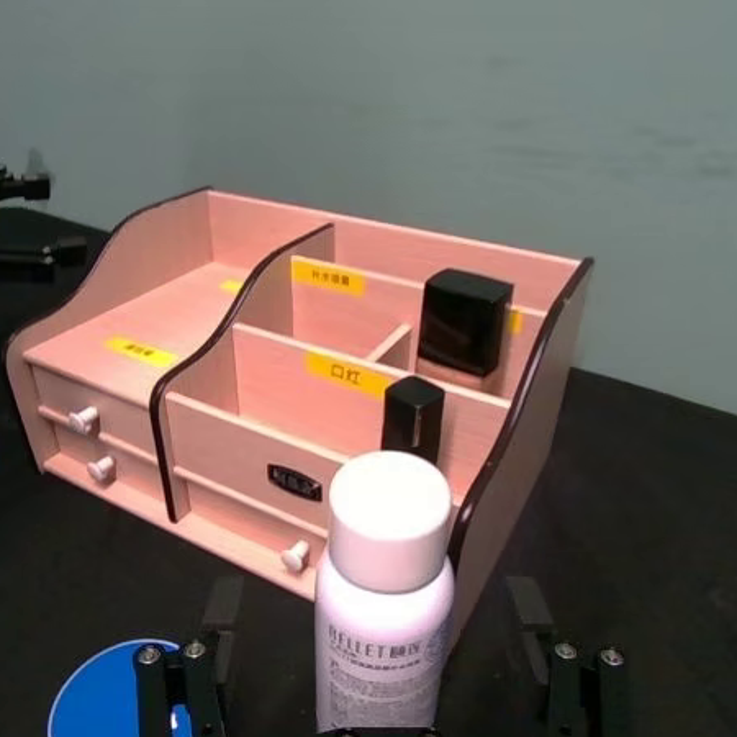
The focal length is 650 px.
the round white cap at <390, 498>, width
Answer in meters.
The breadth of the round white cap at <390, 498> is about 0.032 meters.
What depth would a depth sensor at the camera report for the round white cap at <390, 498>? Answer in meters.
The estimated depth of the round white cap at <390, 498> from the camera is 0.182 meters.
